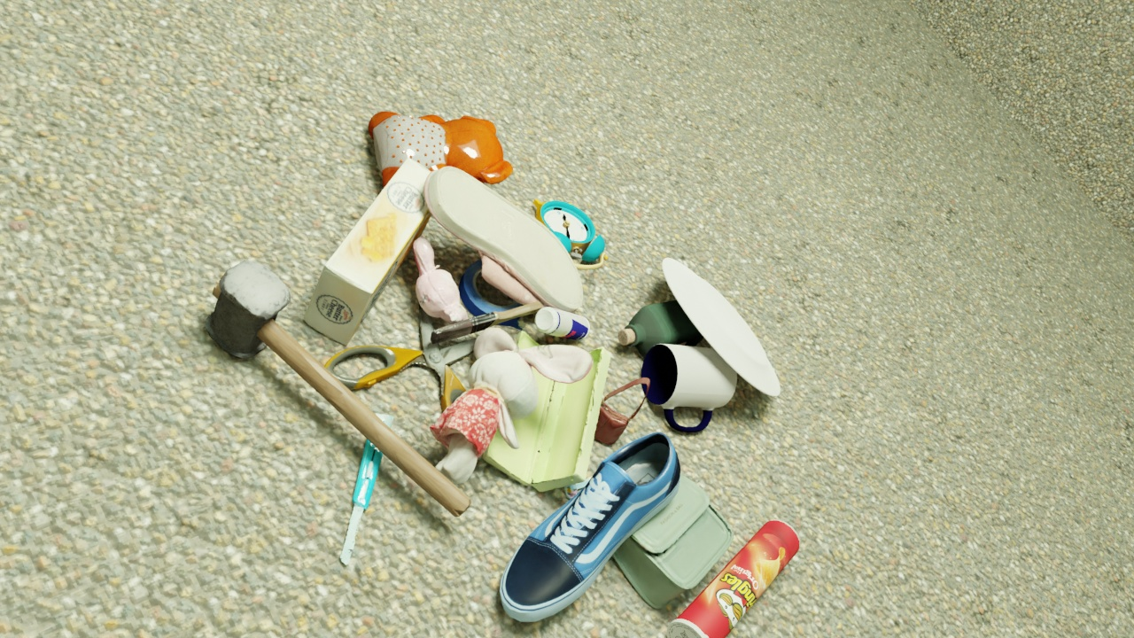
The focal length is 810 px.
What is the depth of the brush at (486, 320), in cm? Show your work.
Edge pixels: (430, 339), (539, 302)
Real size across the view ≈ 13.3 cm
Apparent size = √((539 - 430)² + (339 - 302)²) = 115 px
Distance = focal length · real size / apparent size = 810 · 13.3 / 115 = 93.7 cm
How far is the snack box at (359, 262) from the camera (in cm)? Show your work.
Edge pixels: (424, 167), (317, 331)
Real size across the view ≈ 22.1 cm
Apparent size = √((424 - 317)² + (331 - 167)²) = 196 px
Distance = focal length · real size / apparent size = 810 · 22.1 / 196 = 91.3 cm
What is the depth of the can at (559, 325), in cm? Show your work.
Edge pixels: (534, 317), (589, 331)
Real size across the view ≈ 7.0 cm
Apparent size = √((589 - 534)² + (331 - 317)²) = 57 px
Distance = focal length · real size / apparent size = 810 · 7.0 / 57 = 99.5 cm
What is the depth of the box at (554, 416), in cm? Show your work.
Edge pixels: (606, 349), (525, 485)
Real size across the view ≈ 18.3 cm
Apparent size = √((606 - 525)² + (485 - 349)²) = 158 px
Distance = focal length · real size / apparent size = 810 · 18.3 / 158 = 93.8 cm
